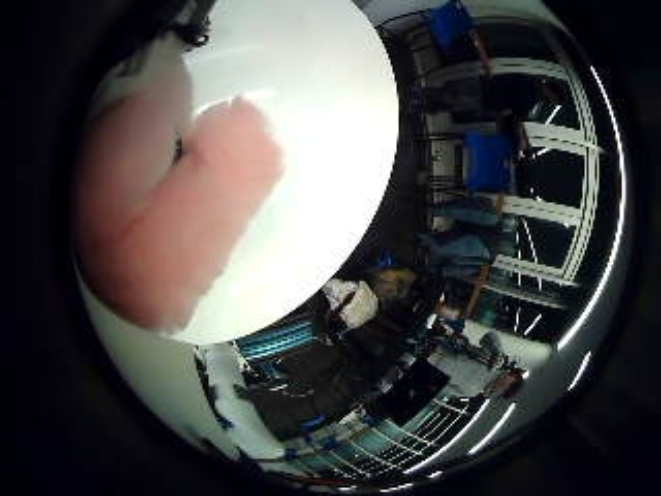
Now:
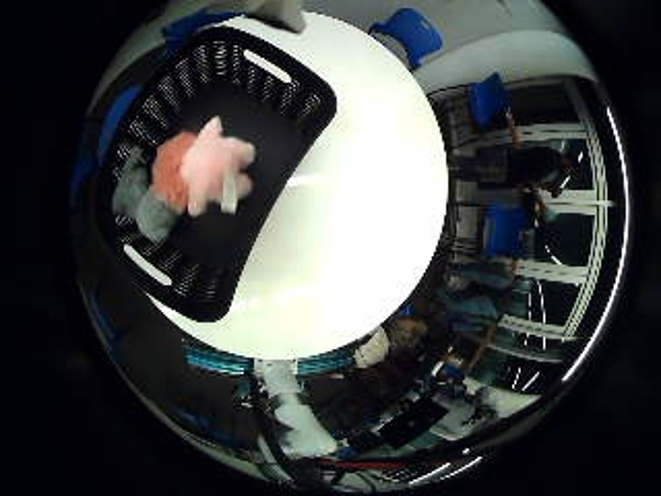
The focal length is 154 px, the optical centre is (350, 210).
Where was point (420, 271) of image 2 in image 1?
[370, 205]
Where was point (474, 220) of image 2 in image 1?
[451, 156]
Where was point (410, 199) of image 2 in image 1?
[321, 93]
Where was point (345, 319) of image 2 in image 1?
[251, 288]
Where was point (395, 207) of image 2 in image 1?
[292, 104]
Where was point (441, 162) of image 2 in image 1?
[379, 57]
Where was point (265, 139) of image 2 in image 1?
out of view
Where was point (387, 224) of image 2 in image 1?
[278, 129]
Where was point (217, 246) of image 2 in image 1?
out of view
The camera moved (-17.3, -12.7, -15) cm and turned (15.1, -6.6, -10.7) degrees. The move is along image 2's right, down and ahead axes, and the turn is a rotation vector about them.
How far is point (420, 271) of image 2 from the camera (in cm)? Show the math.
Match in image 1: (370, 205)
Lens distortion: too large to triangulate
Depth ≈ 51.9 cm
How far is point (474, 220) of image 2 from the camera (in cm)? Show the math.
Match in image 1: (451, 156)
Lens distortion: too large to triangulate
Depth ≈ 216.6 cm
